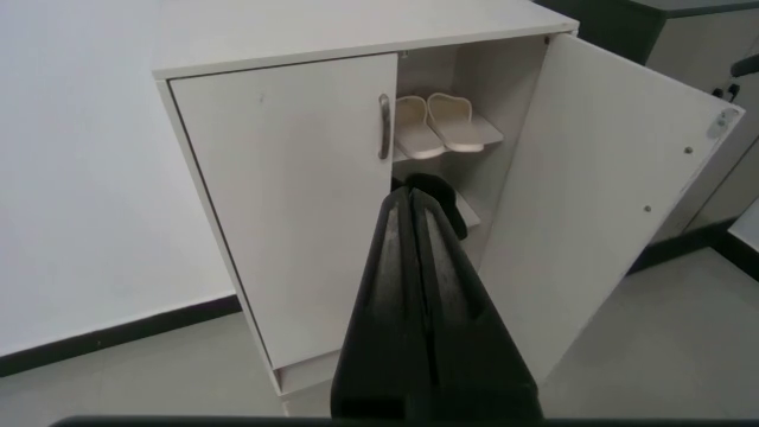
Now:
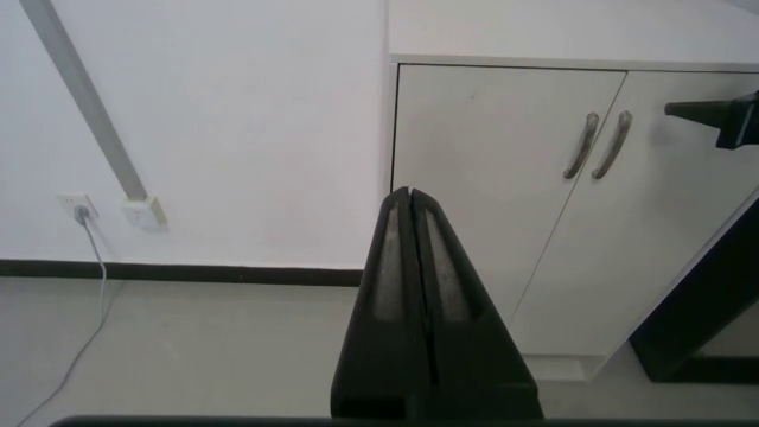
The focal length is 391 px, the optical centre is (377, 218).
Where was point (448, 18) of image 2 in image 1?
[221, 25]
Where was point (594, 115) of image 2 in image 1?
[385, 96]
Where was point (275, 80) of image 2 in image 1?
[69, 116]
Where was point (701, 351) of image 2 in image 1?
hidden
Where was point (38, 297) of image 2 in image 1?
out of view
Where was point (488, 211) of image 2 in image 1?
[322, 206]
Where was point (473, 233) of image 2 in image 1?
[317, 230]
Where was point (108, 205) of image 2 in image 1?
out of view
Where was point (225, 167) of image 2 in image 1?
[41, 225]
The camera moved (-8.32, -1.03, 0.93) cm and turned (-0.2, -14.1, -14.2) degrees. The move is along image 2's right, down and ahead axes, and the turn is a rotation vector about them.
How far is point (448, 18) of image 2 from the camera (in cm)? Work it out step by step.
In image 1: (221, 25)
Lens distortion: small
With the camera's turn undone = (221, 25) rotated by (0.2, 14.1, 14.2) degrees = (372, 14)
Parallax in x = 372 - 448 = -76 px
Pixels from centre = 372 - 377 = -5 px
Depth = (focal length × move right - pixels from centre × move ahead) / parallax = (391 × (-8.32) - (-5) × 0.93) / (-76) = (-3253.12 - (-4.65)) / (-76) = -3248.47 / (-76) = 42.7 cm
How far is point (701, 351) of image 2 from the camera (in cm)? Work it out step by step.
In image 1: hidden, so can't triangulate
Depth by eye ≈ 78.2 cm
